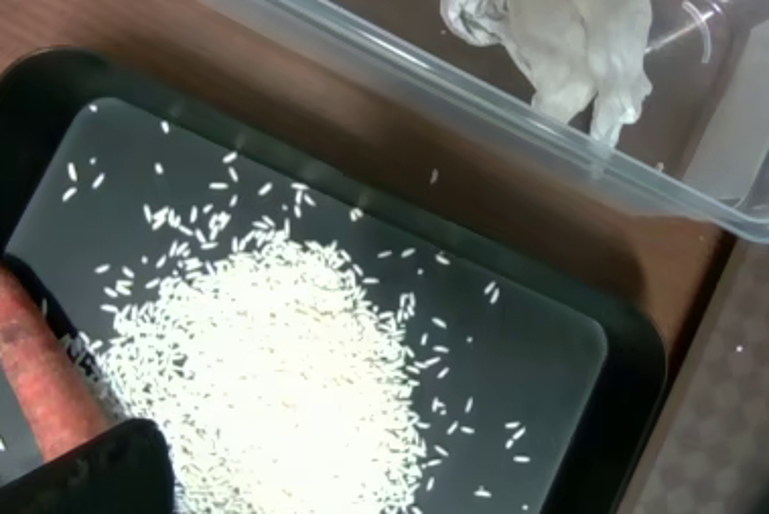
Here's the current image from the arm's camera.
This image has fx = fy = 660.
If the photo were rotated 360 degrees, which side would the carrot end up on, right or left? left
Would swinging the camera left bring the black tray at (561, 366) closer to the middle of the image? no
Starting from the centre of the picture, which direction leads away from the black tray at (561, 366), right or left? left
